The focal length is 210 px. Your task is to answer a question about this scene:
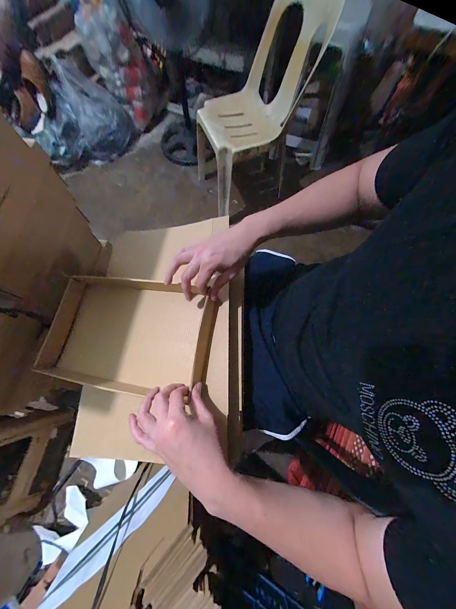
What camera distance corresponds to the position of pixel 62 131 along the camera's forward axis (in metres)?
1.189

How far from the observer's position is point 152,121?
4.492 feet

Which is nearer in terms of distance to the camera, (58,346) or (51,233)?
(58,346)

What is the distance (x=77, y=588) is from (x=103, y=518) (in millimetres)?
288

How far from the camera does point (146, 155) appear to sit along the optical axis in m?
1.344

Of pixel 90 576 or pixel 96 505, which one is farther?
pixel 96 505

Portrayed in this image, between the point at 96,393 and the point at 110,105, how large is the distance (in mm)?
1585

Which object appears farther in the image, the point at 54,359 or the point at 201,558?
the point at 54,359

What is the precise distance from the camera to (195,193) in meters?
1.303

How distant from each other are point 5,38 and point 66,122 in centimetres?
31.2

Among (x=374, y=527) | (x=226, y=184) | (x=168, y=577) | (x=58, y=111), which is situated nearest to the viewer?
(x=374, y=527)

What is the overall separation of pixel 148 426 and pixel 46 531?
0.971 meters

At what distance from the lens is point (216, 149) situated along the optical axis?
2.873ft

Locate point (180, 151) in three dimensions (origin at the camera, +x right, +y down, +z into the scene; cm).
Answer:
(-30.6, -98.3, 135.1)

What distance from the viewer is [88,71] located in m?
1.177

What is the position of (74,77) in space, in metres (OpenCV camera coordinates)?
(-0.770, -1.139, 1.051)

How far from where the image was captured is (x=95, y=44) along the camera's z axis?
1.009 metres

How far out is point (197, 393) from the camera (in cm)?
35.6

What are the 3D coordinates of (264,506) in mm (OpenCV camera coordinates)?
(46, 257, 267)

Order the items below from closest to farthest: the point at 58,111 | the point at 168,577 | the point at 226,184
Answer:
the point at 168,577
the point at 226,184
the point at 58,111

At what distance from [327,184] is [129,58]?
145.7 cm

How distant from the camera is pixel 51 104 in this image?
1124mm

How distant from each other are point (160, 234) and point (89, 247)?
34.5 centimetres
